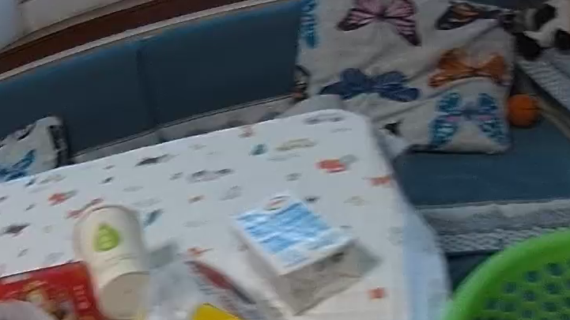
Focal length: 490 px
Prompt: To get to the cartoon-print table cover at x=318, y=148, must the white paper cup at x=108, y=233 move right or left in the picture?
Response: right

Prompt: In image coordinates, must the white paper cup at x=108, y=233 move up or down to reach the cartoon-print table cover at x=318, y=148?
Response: up

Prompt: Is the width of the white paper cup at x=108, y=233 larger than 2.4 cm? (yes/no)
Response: yes

